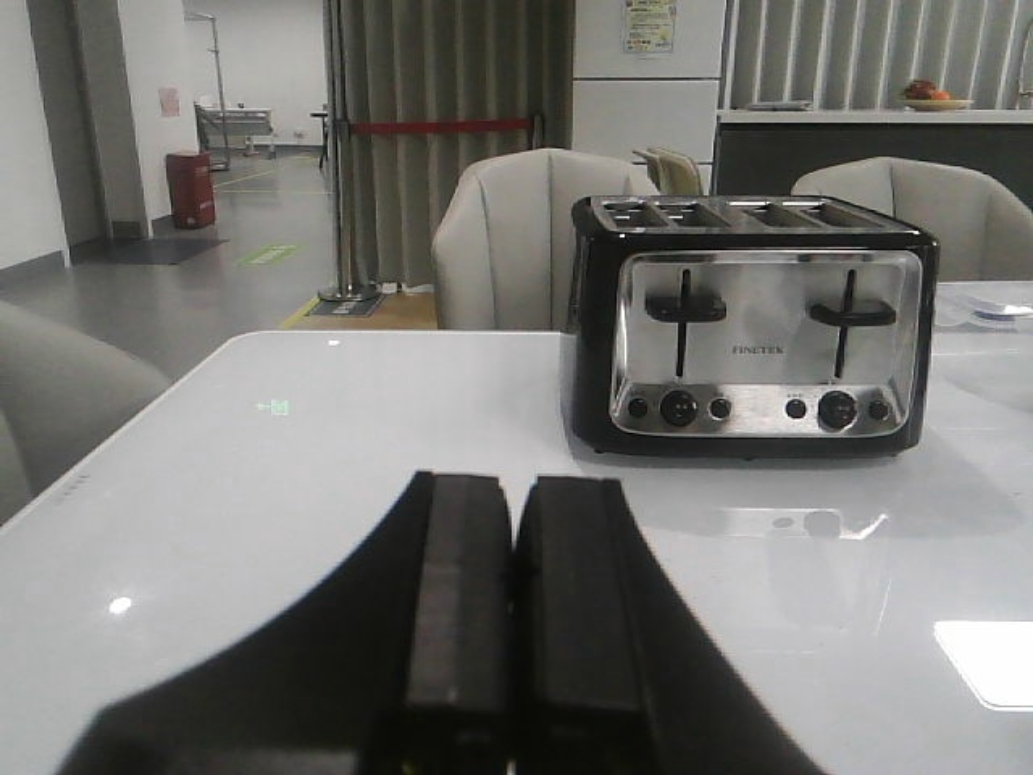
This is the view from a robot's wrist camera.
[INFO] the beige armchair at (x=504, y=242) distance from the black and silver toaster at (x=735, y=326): 102.4 cm
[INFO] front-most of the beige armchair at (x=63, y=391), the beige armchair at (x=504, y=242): the beige armchair at (x=63, y=391)
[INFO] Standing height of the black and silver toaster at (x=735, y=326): 17.6 cm
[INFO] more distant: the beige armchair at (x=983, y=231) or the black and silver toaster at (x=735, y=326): the beige armchair
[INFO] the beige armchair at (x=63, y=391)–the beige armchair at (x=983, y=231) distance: 138.6 cm
